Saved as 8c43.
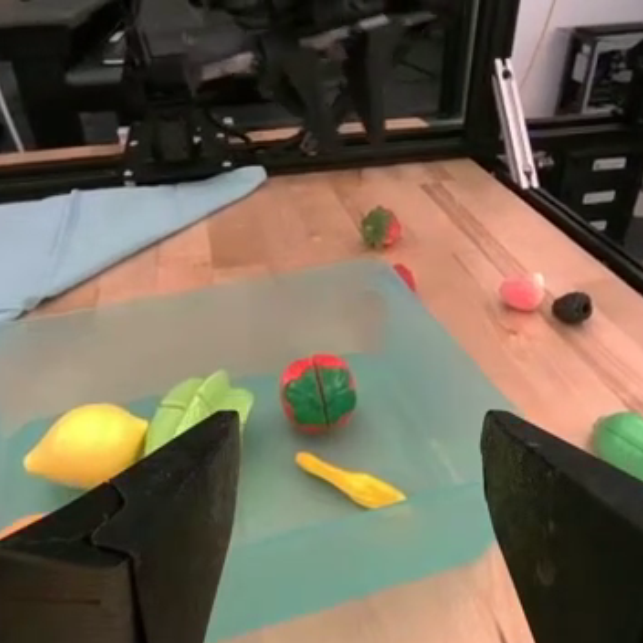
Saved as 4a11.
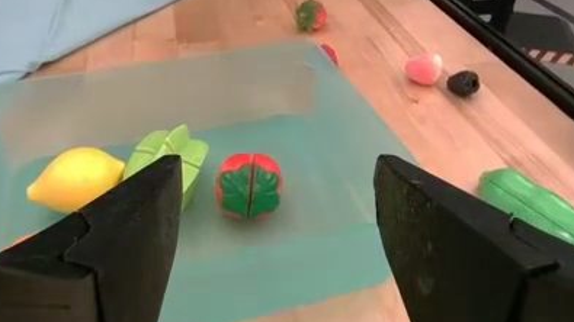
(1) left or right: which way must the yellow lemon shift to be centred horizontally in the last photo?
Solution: right
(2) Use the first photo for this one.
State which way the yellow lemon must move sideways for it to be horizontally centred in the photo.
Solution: right
